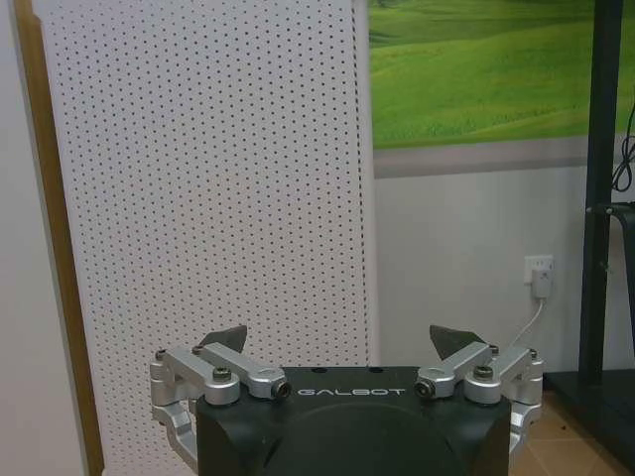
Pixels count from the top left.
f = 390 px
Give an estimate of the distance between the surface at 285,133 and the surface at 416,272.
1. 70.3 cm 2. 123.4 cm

1.

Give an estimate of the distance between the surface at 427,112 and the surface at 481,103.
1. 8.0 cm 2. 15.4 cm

2.

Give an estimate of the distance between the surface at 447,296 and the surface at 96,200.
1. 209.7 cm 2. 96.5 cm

2.

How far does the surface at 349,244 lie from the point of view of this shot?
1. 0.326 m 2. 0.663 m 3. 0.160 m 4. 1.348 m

2.

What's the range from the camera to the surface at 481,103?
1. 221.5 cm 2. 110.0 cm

2.

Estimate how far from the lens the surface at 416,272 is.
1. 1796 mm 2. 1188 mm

2.

